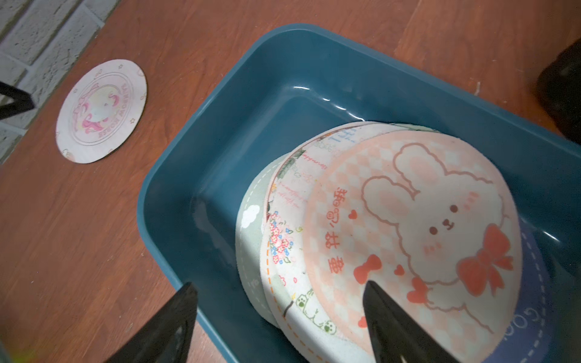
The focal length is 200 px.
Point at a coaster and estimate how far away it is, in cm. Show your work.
Pixel: (103, 105)
Edge pixels: (68, 159), (134, 63)
Apparent span = sqrt((134 - 68)^2 + (159 - 63)^2) = 116 px
Real span: about 17.3 cm
Distance from the camera = focal length * real span / apparent span = 200 * 17.3 / 116 = 29.8 cm
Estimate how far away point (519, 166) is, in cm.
15.9
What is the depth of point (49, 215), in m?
0.296
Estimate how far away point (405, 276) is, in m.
0.154
